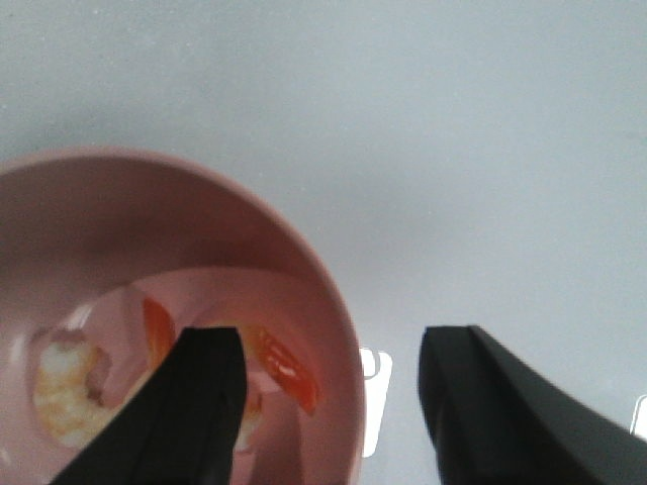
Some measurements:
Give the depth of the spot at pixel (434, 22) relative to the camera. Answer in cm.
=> 19.5 cm
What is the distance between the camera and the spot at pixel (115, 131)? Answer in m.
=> 0.183 m
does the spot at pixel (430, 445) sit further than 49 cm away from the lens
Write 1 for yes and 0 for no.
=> 0
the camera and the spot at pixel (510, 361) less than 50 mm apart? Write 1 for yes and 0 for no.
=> 0
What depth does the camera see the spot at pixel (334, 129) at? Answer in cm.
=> 19.1 cm
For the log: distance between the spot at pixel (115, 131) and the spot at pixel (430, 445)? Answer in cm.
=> 17.0 cm
